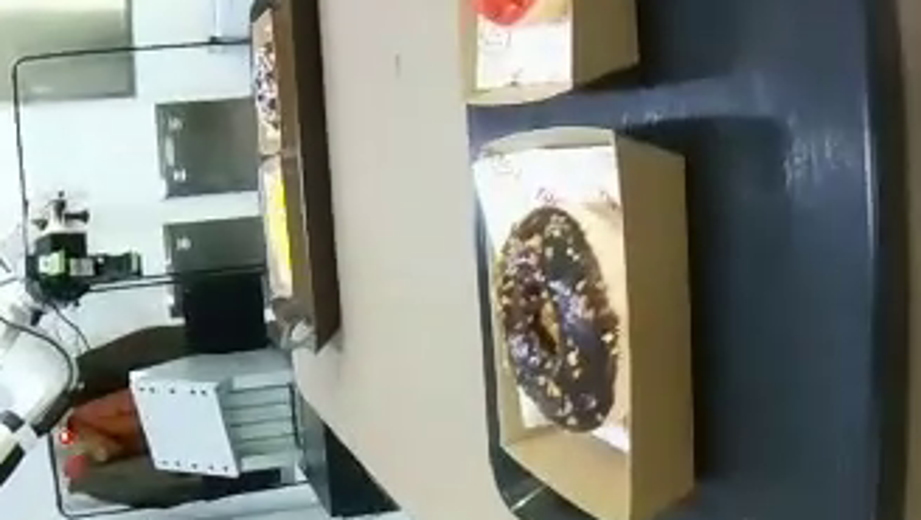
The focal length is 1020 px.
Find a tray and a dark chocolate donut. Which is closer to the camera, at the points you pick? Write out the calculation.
Tray: pixel (767, 77), depth ≈ 30.6 cm
Dark chocolate donut: pixel (562, 327), depth ≈ 40.0 cm
Compare the depths: 30.6 < 40.0
Answer: tray
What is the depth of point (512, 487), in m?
0.50
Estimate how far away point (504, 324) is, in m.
0.45
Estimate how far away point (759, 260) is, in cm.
32.1
